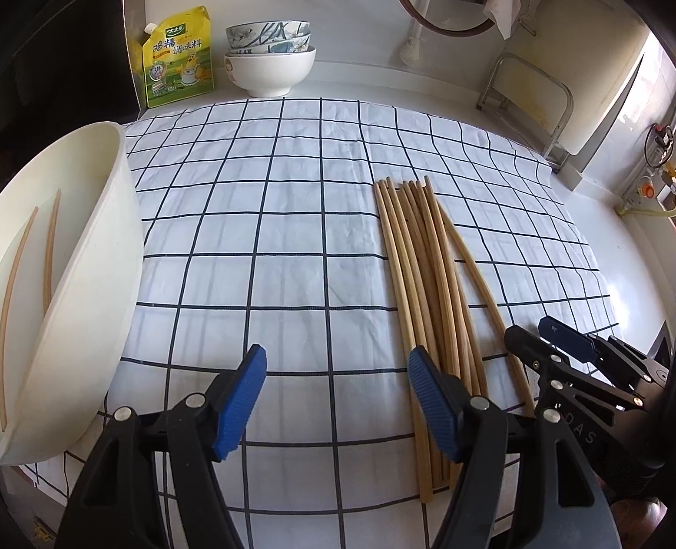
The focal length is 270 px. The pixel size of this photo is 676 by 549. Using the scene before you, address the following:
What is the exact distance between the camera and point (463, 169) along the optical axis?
0.268 m

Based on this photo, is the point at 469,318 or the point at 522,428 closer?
the point at 522,428

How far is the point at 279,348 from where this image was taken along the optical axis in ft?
0.456

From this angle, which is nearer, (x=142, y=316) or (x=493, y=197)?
(x=142, y=316)

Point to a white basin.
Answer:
(73,294)

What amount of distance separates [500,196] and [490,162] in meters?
0.080

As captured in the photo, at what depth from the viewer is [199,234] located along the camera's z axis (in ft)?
0.569

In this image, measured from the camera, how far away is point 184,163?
0.217 metres

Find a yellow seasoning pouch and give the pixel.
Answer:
[178, 60]

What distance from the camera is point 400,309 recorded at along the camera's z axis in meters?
0.159

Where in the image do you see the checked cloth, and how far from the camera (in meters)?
[273, 233], 0.181 meters

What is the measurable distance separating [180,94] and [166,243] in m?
0.340

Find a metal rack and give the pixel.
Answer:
[569, 106]

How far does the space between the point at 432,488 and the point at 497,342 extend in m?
0.107

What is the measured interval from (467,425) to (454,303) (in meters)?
0.102

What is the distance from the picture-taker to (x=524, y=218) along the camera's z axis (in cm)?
23.8

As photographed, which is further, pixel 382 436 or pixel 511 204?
pixel 511 204

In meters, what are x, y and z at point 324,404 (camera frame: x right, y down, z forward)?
(-0.007, 0.067, 0.126)

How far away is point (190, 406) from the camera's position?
0.068 meters

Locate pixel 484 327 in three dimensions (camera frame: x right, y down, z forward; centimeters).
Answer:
(10.2, 3.6, 16.2)

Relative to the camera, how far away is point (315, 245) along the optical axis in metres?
0.179
